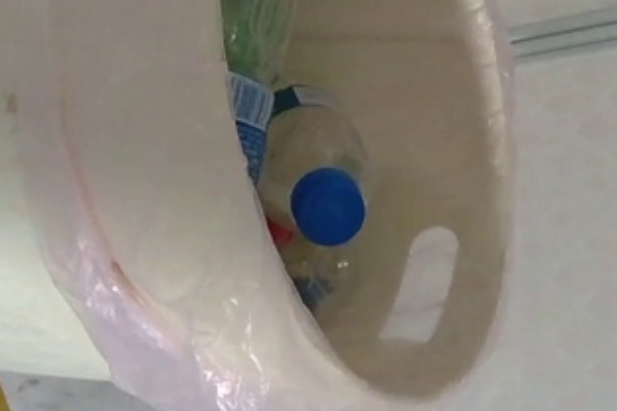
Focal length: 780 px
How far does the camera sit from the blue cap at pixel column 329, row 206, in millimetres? Close to 326 millimetres.
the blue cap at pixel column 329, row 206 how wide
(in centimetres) 3.1 centimetres, roughly.
